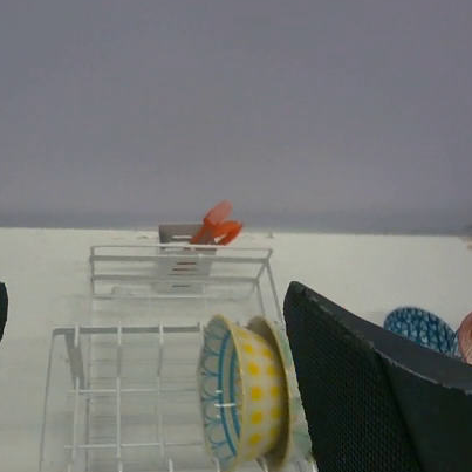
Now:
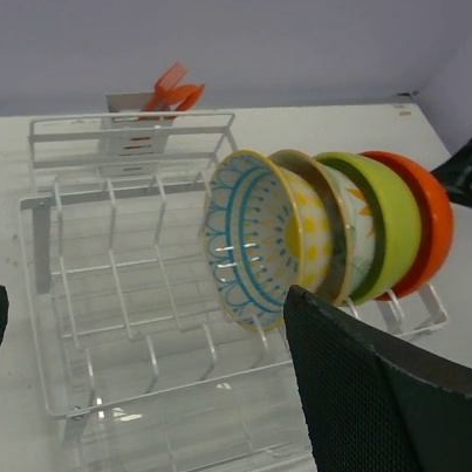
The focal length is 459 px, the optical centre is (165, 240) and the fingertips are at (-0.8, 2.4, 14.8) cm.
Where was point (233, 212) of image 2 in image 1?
[225, 358]
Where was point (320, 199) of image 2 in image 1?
[276, 368]
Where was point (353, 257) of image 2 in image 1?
[296, 424]
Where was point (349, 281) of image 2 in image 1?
[293, 447]
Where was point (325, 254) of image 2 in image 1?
[274, 418]
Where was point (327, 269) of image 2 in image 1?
[278, 430]
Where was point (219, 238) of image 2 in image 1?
[212, 378]
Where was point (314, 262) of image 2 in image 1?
[260, 425]
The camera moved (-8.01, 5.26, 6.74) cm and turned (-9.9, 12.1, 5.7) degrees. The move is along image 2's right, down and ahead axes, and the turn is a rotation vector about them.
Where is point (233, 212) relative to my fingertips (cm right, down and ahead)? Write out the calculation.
Same point in image 1: (225, 358)
Lens distortion: small
Without the rotation = (225, 358) rotated by (9.9, -12.1, -5.7) degrees = (134, 274)
Disparity in x = 134 - 233 = -99 px
Pixels from centre = 134 - 165 = -31 px
Depth = (focal length * move right - pixels from centre * move ahead) / disparity = (459 * (-8.01) - (-31) * 6.74) / (-99) = (-3676.59 - (-208.94)) / (-99) = -3467.65 / (-99) = 35.0 cm
Right of the camera = (x - centre x) * depth / focal length = (233 - 165) * 35.0 / 459 = 5.2 cm
Down from the camera = (y - centre y) * depth / focal length = (212 - 240) * 35.0 / 459 = -2.1 cm
From the fingertips = (right, down, depth) - fingertips = (5.2, -2.1, 35.0) - (-0.8, 2.4, 14.8) = (6.0, -4.5, 20.2) cm
Between the fingers? no
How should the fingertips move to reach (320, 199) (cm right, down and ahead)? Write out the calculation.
Same point in image 1: (276, 368)
Lens distortion: small
Without the rotation = (276, 368) rotated by (9.9, -12.1, -5.7) degrees = (183, 277)
Disparity in x = 183 - 320 = -137 px
Pixels from centre = 183 - 165 = 18 px
Depth = (focal length * move right - pixels from centre * move ahead) / disparity = (459 * (-8.01) - 18 * 6.74) / (-137) = (-3676.59 - 121.32) / (-137) = -3797.91 / (-137) = 27.7 cm
Right of the camera = (x - centre x) * depth / focal length = (320 - 165) * 27.7 / 459 = 9.4 cm
Down from the camera = (y - centre y) * depth / focal length = (199 - 240) * 27.7 / 459 = -2.5 cm
From the fingertips = (right, down, depth) - fingertips = (9.4, -2.5, 27.7) - (-0.8, 2.4, 14.8) = (10.2, -4.9, 12.9) cm
Between the fingers? no
